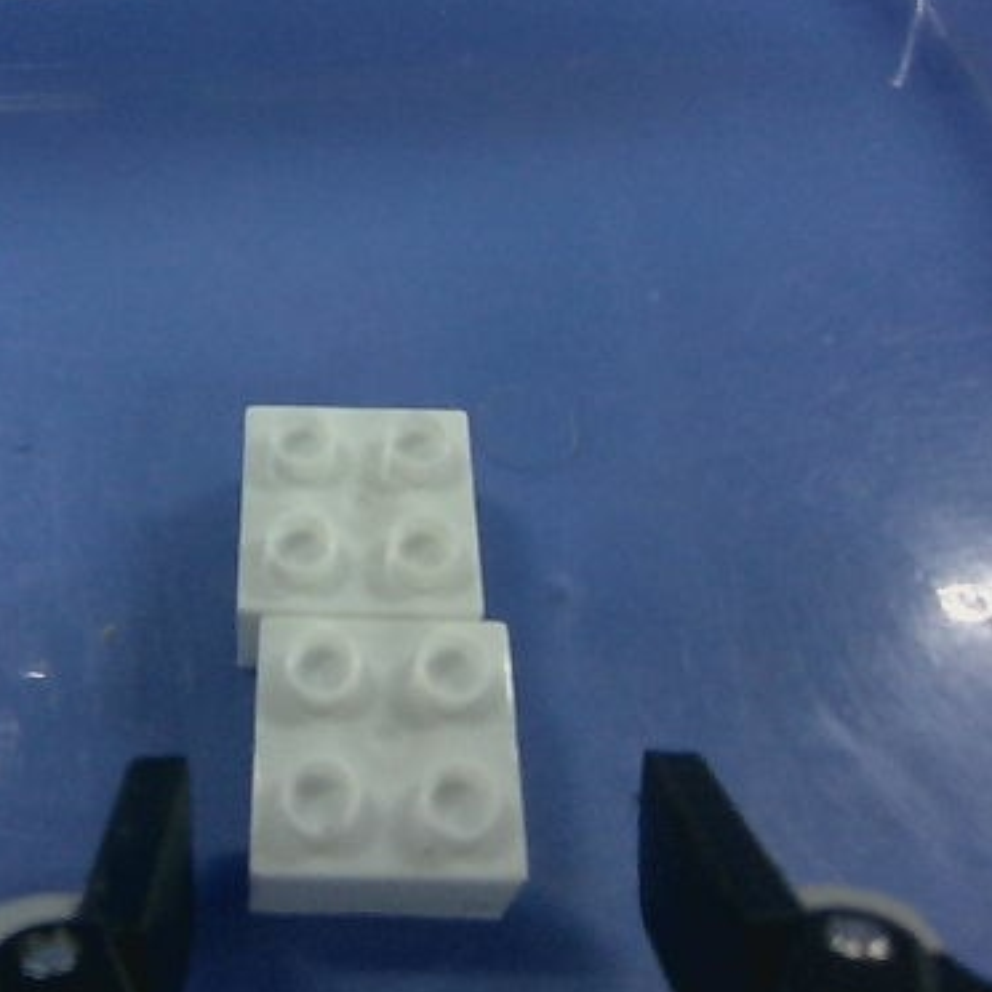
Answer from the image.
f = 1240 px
Where does the white block at (385, 753) lie vertically with respect to the gripper's line of approach, according to the wrist camera? In inches, please. Digits only. Count down as positive. -0.5
